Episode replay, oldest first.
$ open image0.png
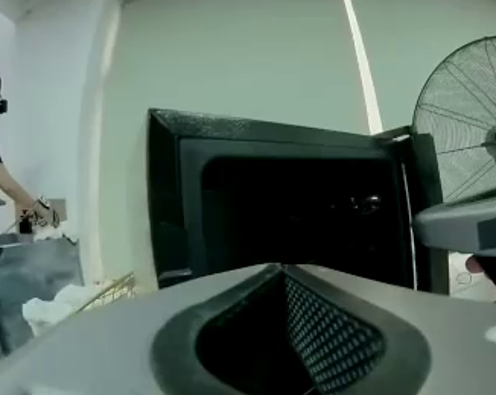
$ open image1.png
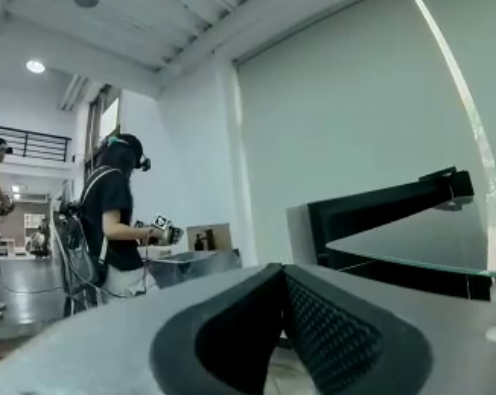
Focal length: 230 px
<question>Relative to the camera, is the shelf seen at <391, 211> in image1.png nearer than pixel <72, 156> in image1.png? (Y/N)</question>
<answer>Y.</answer>
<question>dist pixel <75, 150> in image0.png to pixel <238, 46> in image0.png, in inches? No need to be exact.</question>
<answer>About 46 inches apart.</answer>
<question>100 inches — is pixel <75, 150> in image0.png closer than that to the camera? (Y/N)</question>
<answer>Y.</answer>
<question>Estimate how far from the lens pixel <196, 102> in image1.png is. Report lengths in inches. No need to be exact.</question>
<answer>That's 84 inches.</answer>
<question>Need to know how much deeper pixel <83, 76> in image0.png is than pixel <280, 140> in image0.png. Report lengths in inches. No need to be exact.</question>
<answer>39 inches.</answer>
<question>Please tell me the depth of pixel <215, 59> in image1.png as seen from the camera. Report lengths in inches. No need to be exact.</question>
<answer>Approximately 78 inches.</answer>
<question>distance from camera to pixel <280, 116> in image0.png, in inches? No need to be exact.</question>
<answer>I'd say 48 inches.</answer>
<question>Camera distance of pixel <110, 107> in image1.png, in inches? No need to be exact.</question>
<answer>Around 181 inches.</answer>
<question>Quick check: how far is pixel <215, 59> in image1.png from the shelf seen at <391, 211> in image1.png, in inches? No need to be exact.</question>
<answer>The distance is about 85 inches.</answer>
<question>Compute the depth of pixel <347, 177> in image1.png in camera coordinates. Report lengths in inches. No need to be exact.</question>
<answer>Roughly 57 inches from the viewpoint.</answer>
